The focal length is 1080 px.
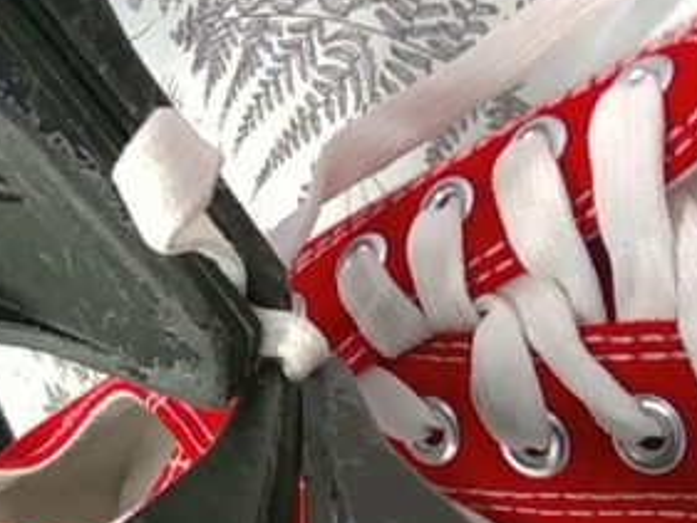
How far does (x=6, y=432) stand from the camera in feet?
1.250

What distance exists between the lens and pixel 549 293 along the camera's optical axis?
0.144m

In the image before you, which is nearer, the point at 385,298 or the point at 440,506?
the point at 440,506

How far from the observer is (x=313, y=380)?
13.4cm

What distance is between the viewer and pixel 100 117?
0.424 feet

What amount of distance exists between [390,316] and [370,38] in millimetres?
123

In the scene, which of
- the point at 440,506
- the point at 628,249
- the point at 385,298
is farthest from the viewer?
the point at 385,298

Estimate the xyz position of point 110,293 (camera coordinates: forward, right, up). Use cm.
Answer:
(13.2, -3.0, -0.4)

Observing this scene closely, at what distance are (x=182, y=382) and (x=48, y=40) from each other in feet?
0.149

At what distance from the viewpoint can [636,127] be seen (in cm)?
13.8

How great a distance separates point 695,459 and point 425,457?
0.038 meters

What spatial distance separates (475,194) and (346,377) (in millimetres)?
36

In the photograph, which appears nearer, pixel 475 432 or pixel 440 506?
pixel 440 506

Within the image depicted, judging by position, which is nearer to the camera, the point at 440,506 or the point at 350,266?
the point at 440,506

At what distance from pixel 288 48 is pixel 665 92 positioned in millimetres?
166

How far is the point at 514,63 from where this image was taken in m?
0.204

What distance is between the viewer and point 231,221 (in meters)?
0.134

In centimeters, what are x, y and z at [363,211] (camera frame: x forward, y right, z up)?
(17.1, 0.2, 0.8)

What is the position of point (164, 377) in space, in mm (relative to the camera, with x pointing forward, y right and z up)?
(135, -23, -15)

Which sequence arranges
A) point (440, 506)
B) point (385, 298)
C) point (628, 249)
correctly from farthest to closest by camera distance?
point (385, 298)
point (628, 249)
point (440, 506)

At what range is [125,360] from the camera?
0.136 metres

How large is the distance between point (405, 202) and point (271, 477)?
0.072 m

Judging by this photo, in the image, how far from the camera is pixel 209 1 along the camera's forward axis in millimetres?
328
